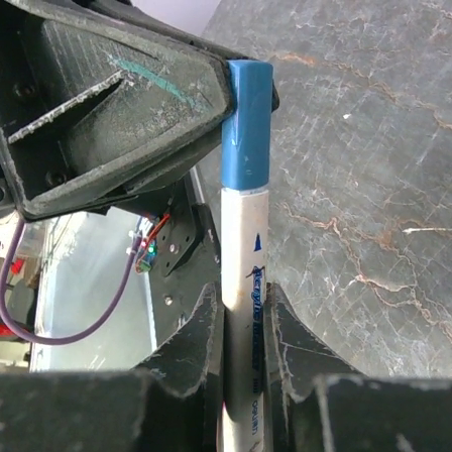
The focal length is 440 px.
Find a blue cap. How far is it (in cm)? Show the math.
Position in the image: (246, 126)
Opposite edges: (243, 190), (249, 61)
Span in pixels = sqrt((249 - 243)^2 + (190 - 61)^2) = 129 px
True span: about 3.0 cm
Depth = focal length * true span / span in pixels = 440 * 3.0 / 129 = 10.2 cm
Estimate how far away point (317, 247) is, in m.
0.298
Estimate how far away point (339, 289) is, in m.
0.272
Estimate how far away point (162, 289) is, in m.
0.457
